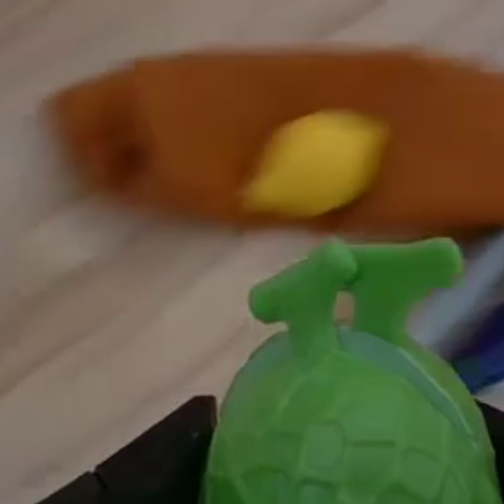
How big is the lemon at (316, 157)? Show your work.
True size ≈ 4.6 cm
Endpoints: (304, 217), (325, 113)
Size in the image = √((325 - 304)² + (217 - 113)²) = 106 px
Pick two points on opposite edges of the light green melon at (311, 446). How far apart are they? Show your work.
True size ≈ 4.0 cm
Endpoints: (211, 448), (490, 443)
Size in the image = √((490 - 211)² + (448 - 443)²) = 279 px
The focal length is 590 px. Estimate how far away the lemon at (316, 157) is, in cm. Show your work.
Depth = focal length · true size / size in the image = 590 · 4.6 / 106 = 25.6 cm
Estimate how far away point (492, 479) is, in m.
0.082
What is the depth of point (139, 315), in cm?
26.1
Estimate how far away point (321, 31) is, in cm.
30.0
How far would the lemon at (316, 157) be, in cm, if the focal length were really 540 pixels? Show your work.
Depth = focal length · true size / size in the image = 540 · 4.6 / 106 = 23.4 cm
